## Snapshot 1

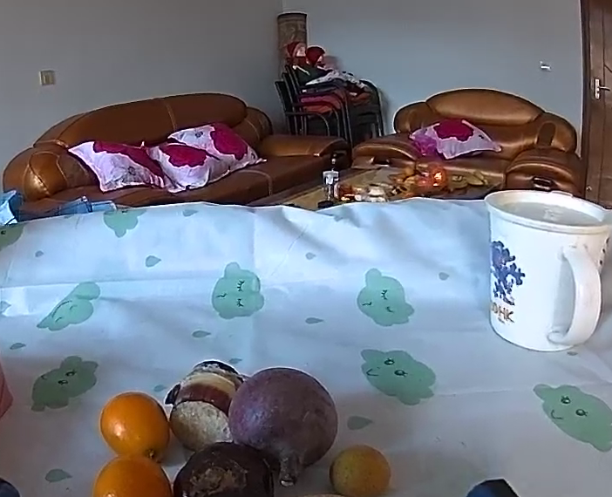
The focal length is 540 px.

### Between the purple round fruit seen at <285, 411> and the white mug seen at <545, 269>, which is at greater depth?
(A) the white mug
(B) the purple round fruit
A

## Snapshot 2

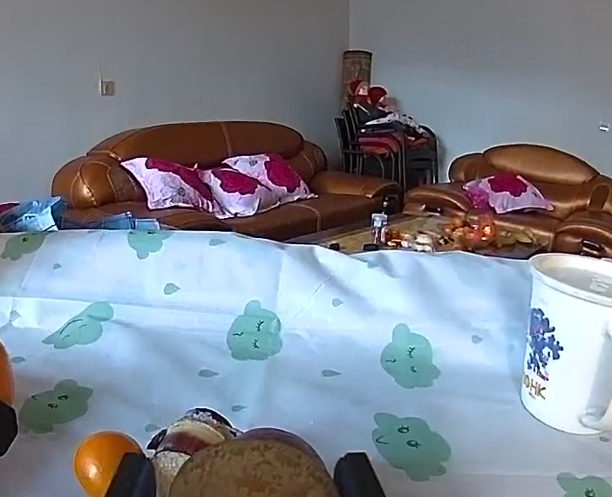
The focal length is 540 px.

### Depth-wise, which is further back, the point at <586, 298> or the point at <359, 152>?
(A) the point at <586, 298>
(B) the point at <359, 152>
B

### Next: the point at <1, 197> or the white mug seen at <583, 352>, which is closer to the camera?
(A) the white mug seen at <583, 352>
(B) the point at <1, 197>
A

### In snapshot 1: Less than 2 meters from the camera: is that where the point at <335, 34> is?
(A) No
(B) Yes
A

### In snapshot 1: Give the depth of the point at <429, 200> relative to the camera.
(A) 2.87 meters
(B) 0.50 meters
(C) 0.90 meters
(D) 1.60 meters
B

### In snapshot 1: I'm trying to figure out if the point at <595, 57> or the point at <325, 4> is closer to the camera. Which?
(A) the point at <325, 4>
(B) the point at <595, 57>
B

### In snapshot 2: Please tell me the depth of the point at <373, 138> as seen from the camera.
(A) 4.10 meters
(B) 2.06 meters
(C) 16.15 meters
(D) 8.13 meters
A

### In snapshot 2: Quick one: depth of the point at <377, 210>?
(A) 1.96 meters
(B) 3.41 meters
B

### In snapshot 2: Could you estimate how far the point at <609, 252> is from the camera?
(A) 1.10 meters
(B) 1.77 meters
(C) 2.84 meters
C

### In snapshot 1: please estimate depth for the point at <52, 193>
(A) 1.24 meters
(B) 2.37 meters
B

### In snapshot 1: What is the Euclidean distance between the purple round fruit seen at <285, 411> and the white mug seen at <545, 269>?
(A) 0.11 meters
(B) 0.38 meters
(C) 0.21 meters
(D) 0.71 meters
C

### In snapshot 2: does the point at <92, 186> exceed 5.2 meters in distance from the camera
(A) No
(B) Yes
A

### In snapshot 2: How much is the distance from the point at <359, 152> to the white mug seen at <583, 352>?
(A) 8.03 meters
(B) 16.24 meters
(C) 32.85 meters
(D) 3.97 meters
D

